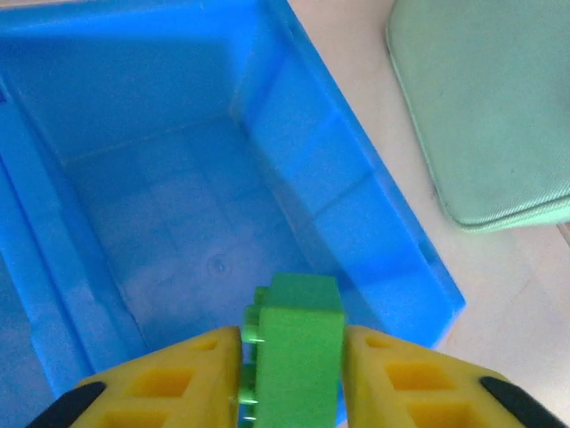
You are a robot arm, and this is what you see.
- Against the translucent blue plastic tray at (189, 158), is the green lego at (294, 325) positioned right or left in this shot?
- Right
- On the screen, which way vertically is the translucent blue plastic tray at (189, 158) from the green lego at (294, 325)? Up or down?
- Up
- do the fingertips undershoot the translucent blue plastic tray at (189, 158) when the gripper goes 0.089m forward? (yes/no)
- Yes
